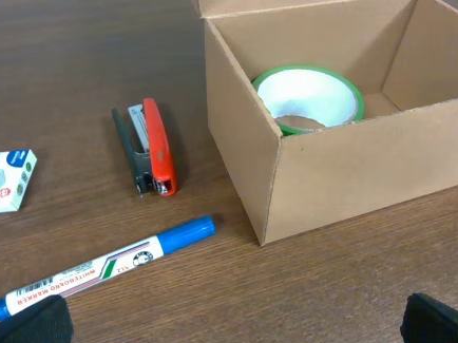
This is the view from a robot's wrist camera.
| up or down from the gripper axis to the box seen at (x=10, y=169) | down |
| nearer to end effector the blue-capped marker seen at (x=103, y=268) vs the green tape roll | blue-capped marker |
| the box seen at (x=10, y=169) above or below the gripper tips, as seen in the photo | above |
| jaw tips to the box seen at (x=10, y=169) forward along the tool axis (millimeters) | 167 |
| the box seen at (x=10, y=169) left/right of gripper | left |
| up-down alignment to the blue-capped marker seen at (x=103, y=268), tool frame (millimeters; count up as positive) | -65 |
